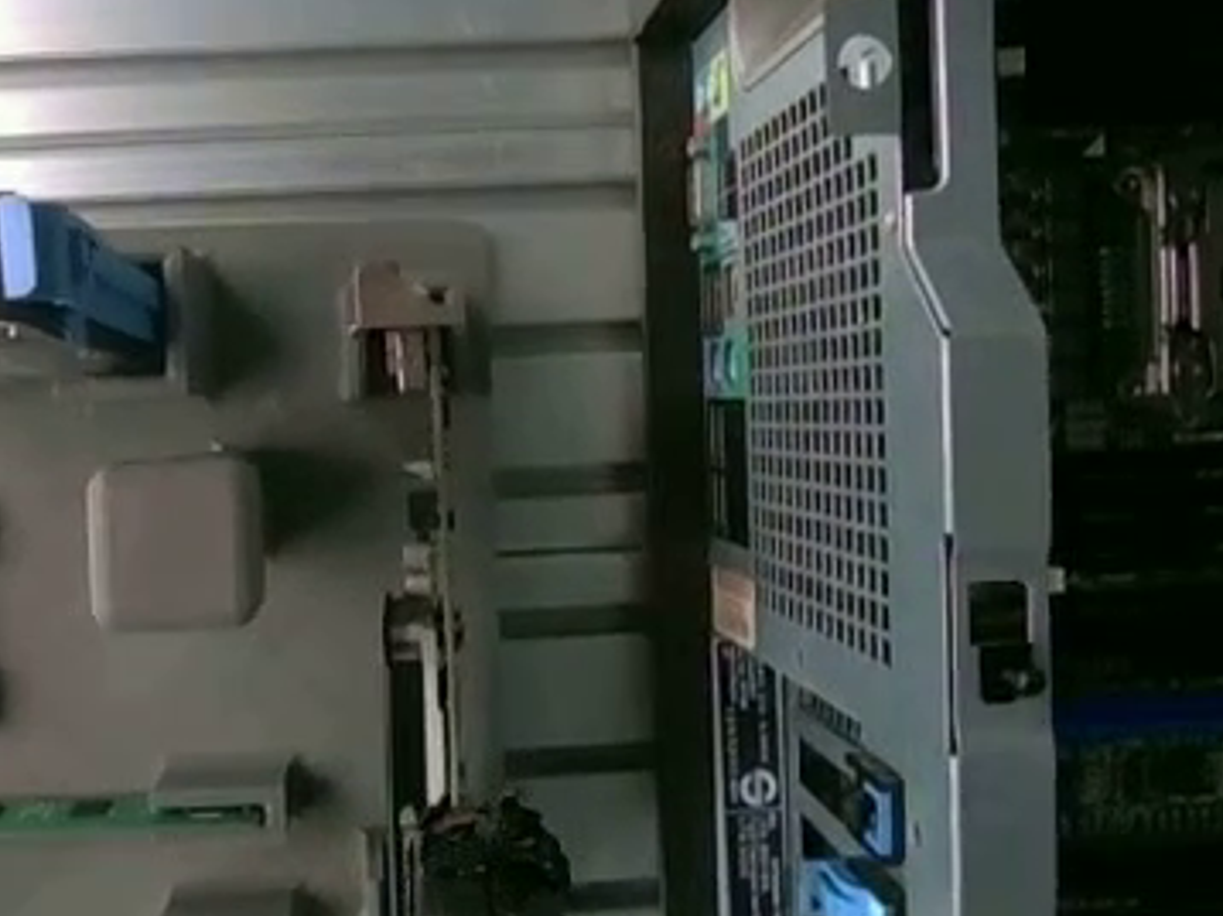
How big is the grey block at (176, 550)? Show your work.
Real size ~ 3.0 cm
Edge pixels: (173, 460), (179, 631)
Apparent size = sqrt((179 - 173)**2 + (631 - 460)**2) = 171 px
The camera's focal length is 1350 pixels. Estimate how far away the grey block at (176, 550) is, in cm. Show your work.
Depth = focal length * real size / apparent size = 1350 * 3.0 / 171 = 23.7 cm
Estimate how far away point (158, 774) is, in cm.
37.4
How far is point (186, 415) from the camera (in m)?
0.371
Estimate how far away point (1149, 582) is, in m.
0.340
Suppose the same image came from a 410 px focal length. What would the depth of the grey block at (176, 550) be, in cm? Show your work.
Depth = focal length * real size / apparent size = 410 * 3.0 / 171 = 7.2 cm
